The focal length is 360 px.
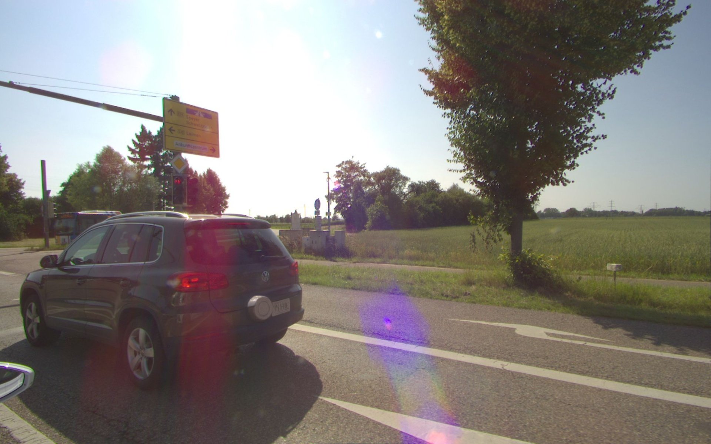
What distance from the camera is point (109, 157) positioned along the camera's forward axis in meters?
44.9

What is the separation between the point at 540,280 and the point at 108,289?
879 centimetres

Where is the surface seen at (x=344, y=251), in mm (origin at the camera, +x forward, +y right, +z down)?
(18201, -552, 1096)

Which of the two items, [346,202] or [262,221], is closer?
[262,221]

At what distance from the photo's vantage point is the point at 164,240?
3493 millimetres

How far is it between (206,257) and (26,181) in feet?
177

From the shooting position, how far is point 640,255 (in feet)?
41.4

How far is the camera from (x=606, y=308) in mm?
6814

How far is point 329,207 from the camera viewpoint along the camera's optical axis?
31294 mm

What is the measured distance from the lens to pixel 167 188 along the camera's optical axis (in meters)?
60.8

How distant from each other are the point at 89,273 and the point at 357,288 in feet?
20.1

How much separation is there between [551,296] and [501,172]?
2948 millimetres

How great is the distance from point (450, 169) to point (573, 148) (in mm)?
3035

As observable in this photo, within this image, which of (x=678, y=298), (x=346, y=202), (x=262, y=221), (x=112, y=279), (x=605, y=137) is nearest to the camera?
(x=112, y=279)

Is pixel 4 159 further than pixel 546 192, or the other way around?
pixel 4 159

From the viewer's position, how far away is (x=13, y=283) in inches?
399

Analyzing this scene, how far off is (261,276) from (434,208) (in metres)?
53.2

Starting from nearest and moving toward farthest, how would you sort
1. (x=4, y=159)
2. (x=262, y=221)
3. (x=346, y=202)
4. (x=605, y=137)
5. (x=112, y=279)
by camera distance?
(x=112, y=279) < (x=262, y=221) < (x=605, y=137) < (x=4, y=159) < (x=346, y=202)

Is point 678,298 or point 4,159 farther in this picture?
point 4,159

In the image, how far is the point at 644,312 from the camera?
6.51 metres

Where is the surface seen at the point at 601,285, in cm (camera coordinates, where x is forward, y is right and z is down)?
(827, 559, 125)

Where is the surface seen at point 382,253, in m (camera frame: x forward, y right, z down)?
(18.43, 1.36, 1.22)

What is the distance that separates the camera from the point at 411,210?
4927 centimetres
